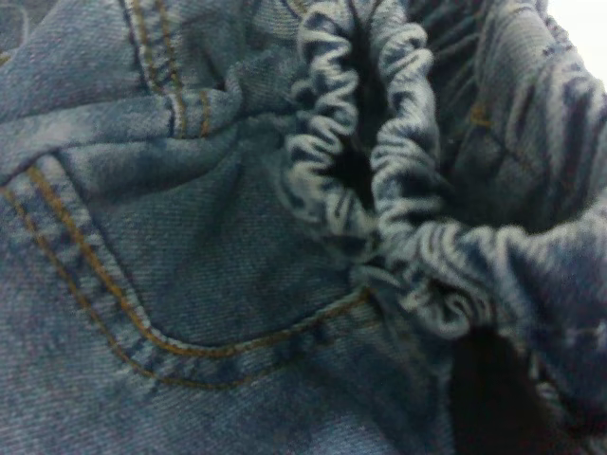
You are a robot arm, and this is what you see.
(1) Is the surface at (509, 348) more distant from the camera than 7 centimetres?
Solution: Yes.
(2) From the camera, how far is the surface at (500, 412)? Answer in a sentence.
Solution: It's 9.2 centimetres away.
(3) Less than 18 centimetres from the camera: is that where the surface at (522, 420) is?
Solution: Yes.
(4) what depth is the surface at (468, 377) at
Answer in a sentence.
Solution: It's about 10.7 centimetres away.
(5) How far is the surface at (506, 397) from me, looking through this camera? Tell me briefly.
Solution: Depth: 9.6 centimetres.
